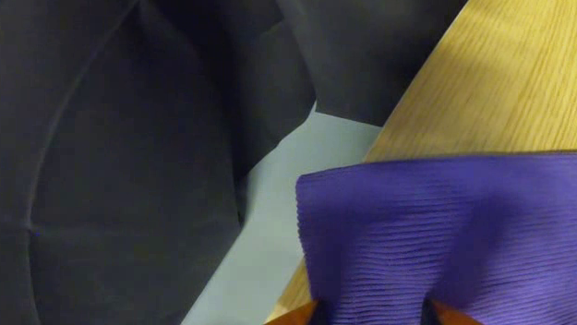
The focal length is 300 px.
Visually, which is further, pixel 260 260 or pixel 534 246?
pixel 260 260

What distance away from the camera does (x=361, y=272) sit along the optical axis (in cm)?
11.9

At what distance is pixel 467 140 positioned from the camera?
0.118 metres

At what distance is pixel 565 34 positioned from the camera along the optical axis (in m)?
0.102

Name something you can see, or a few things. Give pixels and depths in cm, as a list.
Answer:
- table [564,65]: 10.1 cm
- ribbed purple sleeve [518,240]: 9.5 cm

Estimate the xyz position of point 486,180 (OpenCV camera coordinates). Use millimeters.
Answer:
(86, 7, 108)

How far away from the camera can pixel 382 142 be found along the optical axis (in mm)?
132

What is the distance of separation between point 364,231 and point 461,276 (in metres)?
0.050

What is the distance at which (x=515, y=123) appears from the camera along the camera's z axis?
0.110 metres

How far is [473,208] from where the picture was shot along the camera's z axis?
107 mm

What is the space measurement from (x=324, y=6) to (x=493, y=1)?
317 mm

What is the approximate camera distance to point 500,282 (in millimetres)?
94

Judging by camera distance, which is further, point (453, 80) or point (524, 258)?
point (453, 80)

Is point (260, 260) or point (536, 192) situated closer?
point (536, 192)

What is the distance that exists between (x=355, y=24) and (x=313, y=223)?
0.362 m

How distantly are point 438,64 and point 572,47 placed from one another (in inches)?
3.66

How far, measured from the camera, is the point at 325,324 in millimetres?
113

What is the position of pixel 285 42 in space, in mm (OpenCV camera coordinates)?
(-18, -255, 519)
